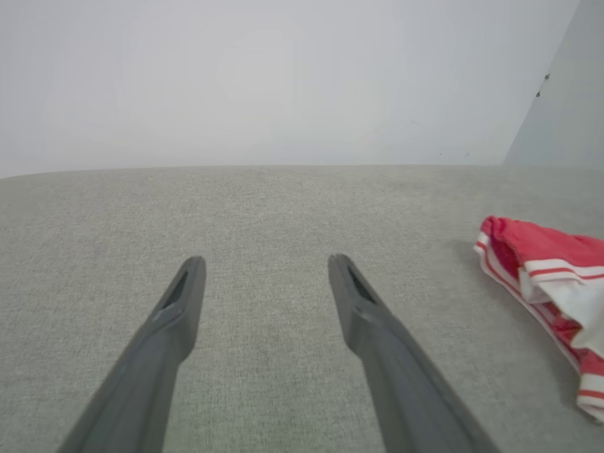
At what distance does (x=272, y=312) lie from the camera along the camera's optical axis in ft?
0.646

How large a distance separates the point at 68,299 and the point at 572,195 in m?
0.496

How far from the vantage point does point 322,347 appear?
0.183 meters

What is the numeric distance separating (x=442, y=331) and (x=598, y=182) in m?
0.383

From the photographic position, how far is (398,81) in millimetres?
563

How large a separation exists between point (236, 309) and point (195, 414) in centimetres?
6.3

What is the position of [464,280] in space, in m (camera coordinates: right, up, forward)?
(0.114, -0.039, 0.233)

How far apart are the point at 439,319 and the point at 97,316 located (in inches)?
8.48

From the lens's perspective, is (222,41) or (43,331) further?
(222,41)

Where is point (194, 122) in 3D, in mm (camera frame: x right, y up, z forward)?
(-187, 181, 513)

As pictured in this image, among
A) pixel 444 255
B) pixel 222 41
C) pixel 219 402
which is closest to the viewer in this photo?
pixel 219 402

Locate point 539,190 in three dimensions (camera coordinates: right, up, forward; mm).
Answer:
(265, 40, 367)

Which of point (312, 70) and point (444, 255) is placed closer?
point (444, 255)

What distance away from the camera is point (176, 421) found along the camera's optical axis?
0.476 feet

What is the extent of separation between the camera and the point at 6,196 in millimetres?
280

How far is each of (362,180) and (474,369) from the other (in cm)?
20.8

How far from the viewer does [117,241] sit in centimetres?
23.3

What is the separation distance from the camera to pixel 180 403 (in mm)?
151

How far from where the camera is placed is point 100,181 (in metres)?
0.306

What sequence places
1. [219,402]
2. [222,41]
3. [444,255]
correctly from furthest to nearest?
[222,41] > [444,255] > [219,402]

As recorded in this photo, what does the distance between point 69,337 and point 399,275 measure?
218 millimetres

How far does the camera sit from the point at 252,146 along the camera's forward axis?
1.844 feet

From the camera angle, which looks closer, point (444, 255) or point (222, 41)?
point (444, 255)
